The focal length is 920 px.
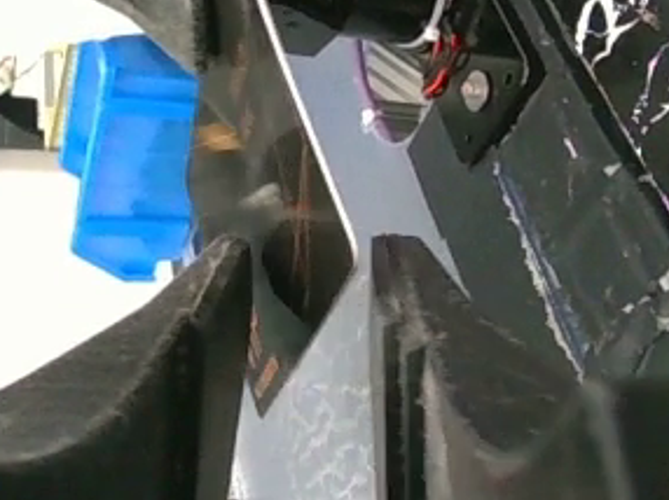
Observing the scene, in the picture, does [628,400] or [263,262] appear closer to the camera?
[628,400]

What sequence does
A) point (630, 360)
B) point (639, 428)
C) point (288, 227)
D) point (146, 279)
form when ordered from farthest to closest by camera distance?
1. point (146, 279)
2. point (630, 360)
3. point (288, 227)
4. point (639, 428)

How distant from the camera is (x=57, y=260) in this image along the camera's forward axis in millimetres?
2509

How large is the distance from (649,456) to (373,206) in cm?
52.1

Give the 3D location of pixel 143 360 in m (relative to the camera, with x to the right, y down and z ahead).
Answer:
(-0.019, 0.011, 0.092)

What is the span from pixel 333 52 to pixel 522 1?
216 millimetres

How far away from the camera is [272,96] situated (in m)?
0.135

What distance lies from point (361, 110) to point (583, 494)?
53.7cm

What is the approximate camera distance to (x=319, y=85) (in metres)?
0.633

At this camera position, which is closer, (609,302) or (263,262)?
(263,262)

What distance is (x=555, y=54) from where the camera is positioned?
396 mm

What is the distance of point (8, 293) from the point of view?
245.4cm

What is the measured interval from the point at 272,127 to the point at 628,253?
0.821ft

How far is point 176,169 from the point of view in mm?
872

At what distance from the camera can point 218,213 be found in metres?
0.159

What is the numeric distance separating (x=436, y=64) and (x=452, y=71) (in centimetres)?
1.4

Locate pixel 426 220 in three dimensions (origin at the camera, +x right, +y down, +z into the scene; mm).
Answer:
(50, -17, 495)

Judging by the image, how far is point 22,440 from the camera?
0.226 ft

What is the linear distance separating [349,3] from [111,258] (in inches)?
21.64

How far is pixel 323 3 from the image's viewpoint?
0.411 meters

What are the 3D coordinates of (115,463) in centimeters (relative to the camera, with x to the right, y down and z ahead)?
(-1.6, 1.5, 6.8)

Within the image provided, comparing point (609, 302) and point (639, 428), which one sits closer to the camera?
point (639, 428)

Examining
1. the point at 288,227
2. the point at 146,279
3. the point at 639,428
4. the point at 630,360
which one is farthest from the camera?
the point at 146,279
